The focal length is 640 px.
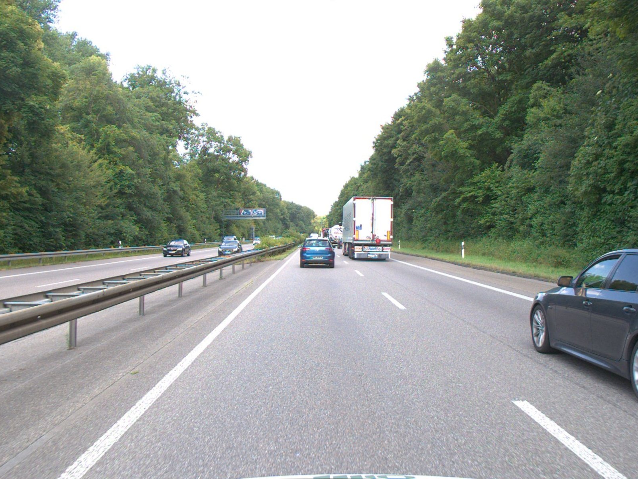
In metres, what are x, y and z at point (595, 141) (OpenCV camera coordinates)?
(11.56, -3.90, 26.65)

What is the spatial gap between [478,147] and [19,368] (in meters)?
44.9

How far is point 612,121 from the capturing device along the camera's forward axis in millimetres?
25123

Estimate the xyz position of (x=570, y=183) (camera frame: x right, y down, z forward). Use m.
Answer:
(11.96, -2.56, 30.42)

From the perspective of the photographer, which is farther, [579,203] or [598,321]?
[579,203]

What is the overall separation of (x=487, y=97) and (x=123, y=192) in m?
33.4

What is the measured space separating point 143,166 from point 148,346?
61.0 m

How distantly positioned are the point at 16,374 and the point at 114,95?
60.0 metres

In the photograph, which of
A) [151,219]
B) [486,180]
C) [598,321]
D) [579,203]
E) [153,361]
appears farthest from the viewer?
[151,219]

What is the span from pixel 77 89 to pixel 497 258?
1800 inches

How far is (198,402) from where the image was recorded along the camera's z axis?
19.7 feet

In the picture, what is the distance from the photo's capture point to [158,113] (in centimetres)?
7985

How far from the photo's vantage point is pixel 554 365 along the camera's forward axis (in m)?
7.77

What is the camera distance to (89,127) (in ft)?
206

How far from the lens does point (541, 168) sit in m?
34.4

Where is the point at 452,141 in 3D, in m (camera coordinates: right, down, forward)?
(9.29, -6.49, 44.49)

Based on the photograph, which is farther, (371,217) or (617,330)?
(371,217)

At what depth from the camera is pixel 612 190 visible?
25281 mm

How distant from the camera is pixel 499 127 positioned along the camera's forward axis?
160ft

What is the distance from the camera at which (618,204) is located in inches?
953

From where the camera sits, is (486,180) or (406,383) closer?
(406,383)

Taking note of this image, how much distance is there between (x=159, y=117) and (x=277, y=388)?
75.4m

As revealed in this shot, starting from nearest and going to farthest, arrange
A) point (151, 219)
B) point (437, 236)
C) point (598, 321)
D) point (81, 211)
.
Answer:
point (598, 321)
point (81, 211)
point (437, 236)
point (151, 219)
